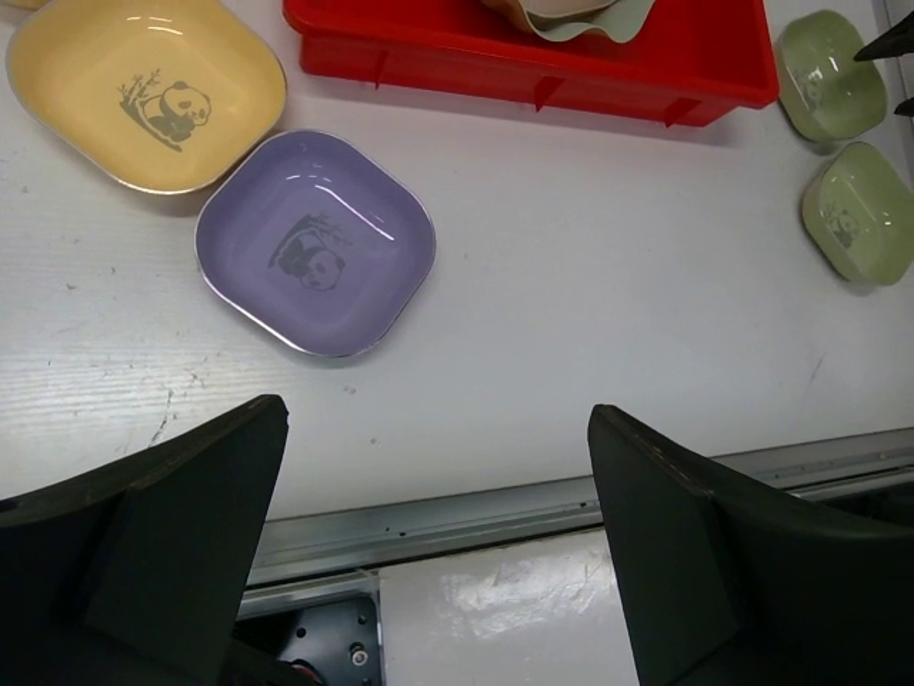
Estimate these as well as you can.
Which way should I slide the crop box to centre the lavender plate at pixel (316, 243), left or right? left
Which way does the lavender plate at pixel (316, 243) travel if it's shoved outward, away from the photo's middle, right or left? left
